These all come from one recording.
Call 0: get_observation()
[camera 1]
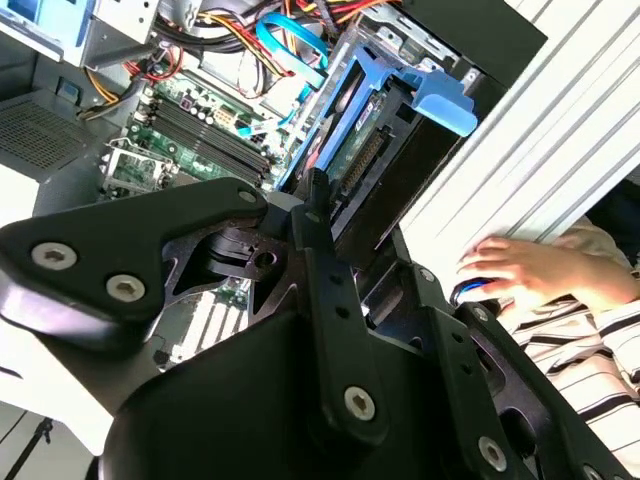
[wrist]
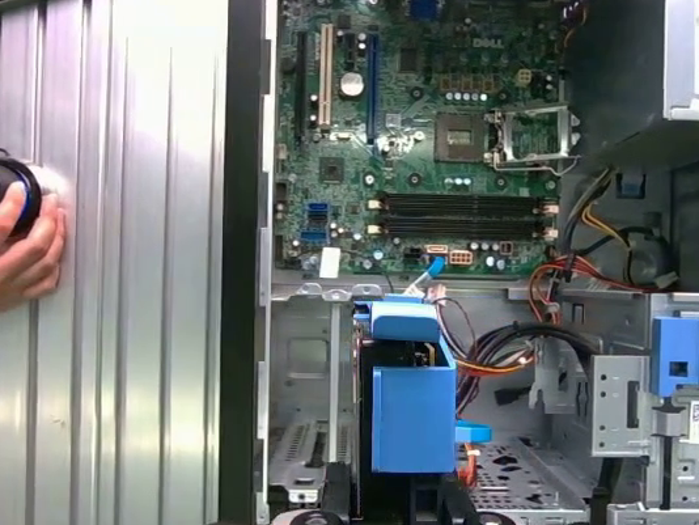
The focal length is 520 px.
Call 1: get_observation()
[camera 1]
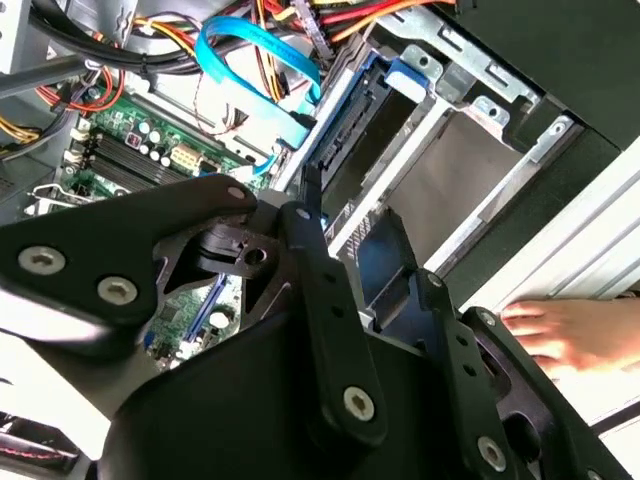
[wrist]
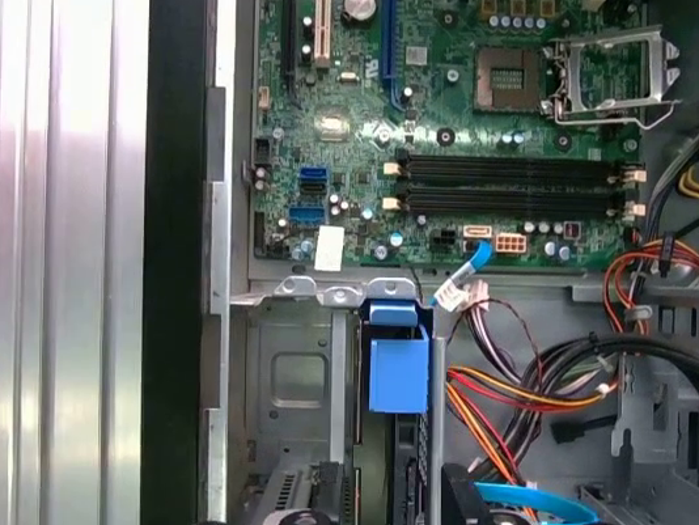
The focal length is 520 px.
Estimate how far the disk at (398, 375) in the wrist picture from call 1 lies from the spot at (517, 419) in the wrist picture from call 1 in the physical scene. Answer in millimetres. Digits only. 124
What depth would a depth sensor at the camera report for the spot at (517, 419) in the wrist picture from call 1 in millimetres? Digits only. 273
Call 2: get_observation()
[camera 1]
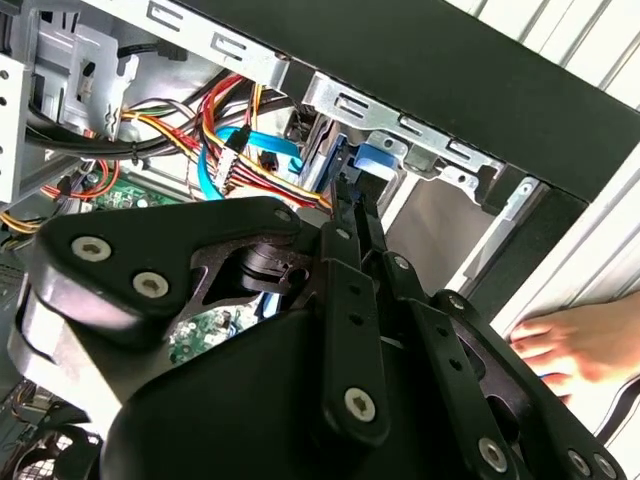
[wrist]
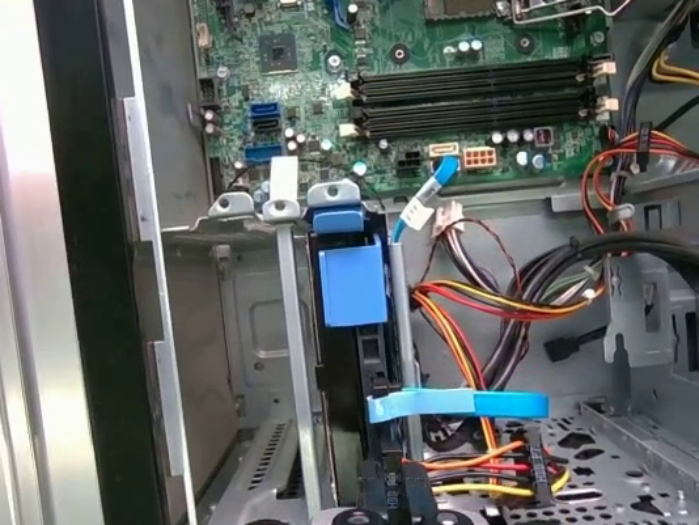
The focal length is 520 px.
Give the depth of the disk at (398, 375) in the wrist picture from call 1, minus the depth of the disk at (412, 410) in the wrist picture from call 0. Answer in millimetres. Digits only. 60
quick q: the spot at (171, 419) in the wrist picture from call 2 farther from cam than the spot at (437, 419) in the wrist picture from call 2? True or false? False
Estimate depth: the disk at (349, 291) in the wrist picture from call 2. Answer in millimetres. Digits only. 173
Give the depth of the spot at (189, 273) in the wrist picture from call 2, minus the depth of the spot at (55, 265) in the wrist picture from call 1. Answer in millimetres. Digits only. -79
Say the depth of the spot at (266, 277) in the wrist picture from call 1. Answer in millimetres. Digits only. 329
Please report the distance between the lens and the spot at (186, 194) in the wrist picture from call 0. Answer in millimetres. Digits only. 469
